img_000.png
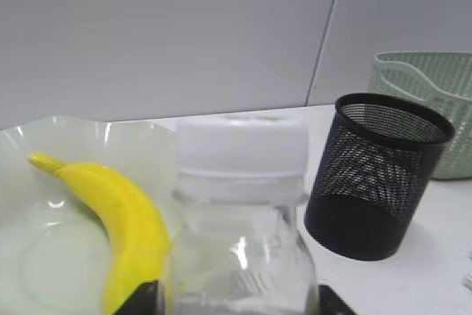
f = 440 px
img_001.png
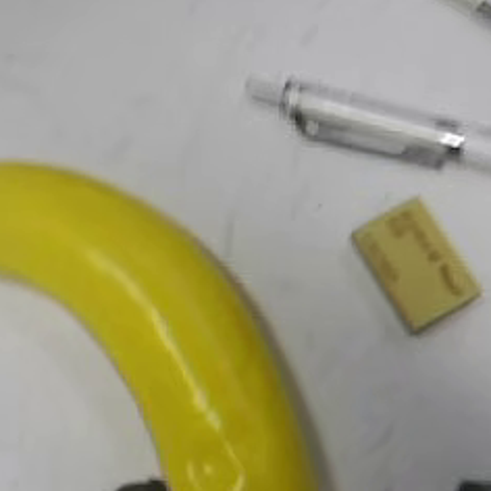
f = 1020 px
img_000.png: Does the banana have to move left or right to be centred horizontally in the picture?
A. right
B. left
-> A
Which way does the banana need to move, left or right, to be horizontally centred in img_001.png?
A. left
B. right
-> B
